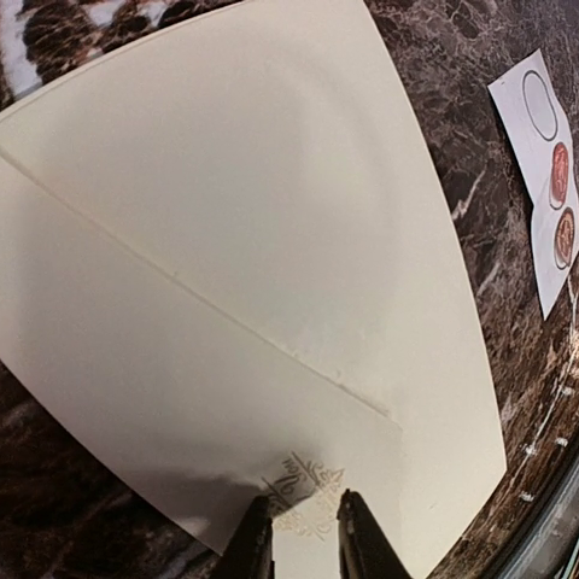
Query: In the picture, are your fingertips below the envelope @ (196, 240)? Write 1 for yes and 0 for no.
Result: 1
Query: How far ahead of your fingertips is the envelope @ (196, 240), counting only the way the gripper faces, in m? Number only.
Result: 0.010
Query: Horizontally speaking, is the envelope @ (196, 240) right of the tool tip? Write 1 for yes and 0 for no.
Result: 0
